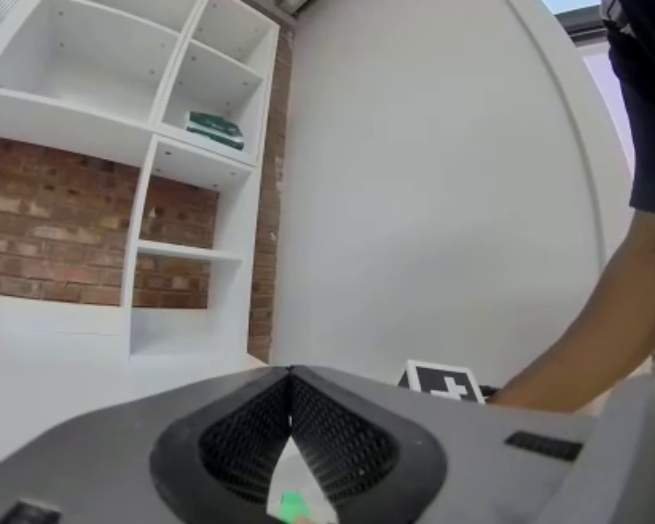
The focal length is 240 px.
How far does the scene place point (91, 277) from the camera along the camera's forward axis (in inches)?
21.04

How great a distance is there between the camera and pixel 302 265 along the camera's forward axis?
966 mm

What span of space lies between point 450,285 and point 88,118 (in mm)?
963

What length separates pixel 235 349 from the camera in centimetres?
60.3

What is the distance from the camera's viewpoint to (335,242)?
864 millimetres

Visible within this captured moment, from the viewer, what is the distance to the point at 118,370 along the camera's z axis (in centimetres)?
33.1

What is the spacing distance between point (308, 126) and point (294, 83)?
15.59 inches

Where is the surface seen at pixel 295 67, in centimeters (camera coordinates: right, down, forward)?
(-15.2, -113.4, 114.2)

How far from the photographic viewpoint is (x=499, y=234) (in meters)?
0.536

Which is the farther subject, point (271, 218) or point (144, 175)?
point (271, 218)

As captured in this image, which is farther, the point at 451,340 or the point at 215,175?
the point at 215,175

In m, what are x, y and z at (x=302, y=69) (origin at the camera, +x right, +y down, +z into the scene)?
(-0.110, -1.076, 1.101)

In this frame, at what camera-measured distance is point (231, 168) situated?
0.598 meters

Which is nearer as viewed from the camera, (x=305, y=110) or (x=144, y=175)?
(x=144, y=175)

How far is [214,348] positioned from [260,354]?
46.2 centimetres

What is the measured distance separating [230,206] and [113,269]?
0.441m

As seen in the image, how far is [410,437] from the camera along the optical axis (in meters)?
0.054
